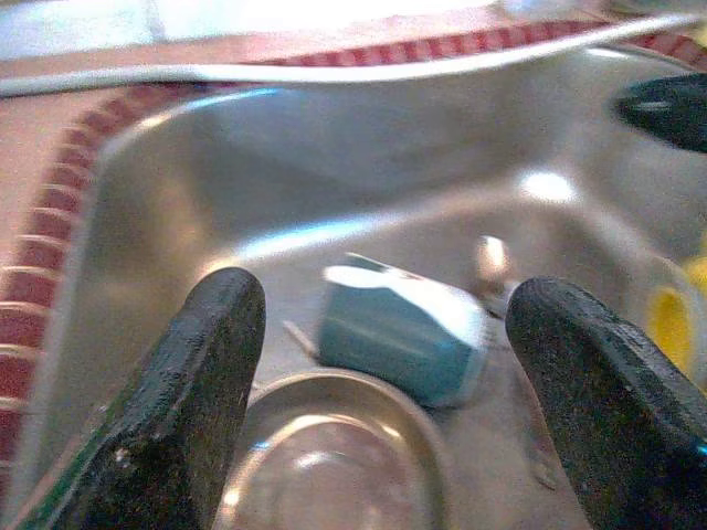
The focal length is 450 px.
Operator: Find a steel bowl. Give the pixel, then the depth in mm. Answer in JSON.
Robot: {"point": [320, 469], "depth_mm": 249}
Operator: Nearer to camera: the surface at (246, 28), or the surface at (358, 501)? Answer in JSON.
Robot: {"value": "surface at (358, 501)"}
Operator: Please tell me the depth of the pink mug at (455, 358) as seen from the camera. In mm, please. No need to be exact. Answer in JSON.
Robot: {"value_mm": null}
Operator: Is there a teal mug in view? Answer in JSON.
Robot: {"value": true}
